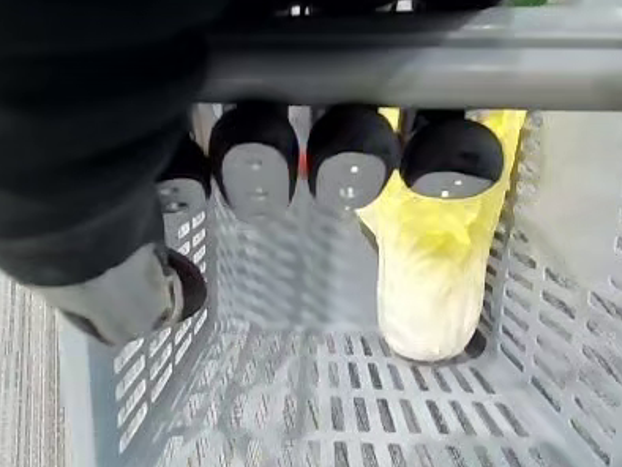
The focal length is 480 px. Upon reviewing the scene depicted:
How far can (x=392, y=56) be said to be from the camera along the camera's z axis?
85 mm

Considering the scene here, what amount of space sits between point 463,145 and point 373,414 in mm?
222

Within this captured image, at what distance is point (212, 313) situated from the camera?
36.6 cm

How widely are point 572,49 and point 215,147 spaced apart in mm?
64

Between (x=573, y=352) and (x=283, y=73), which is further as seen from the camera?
(x=573, y=352)

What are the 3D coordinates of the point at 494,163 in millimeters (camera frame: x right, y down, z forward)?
(35, -14, 98)

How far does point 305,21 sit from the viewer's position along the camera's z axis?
0.084 m

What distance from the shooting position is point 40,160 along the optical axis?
5.5cm

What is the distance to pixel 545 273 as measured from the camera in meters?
0.284

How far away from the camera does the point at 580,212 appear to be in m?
0.248

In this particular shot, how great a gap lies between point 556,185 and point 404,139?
0.623 feet

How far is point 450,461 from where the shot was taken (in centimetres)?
24.8

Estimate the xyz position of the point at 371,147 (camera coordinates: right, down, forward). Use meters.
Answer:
(0.011, -0.016, 0.091)

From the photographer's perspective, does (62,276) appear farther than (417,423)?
No

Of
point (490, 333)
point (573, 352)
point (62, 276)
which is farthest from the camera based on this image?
point (490, 333)

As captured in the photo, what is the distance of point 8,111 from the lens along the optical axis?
1.91 inches

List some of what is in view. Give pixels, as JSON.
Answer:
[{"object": "pale yellow-and-white leafy vegetable", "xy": [434, 254]}]

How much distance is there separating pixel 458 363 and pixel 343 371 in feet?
0.244
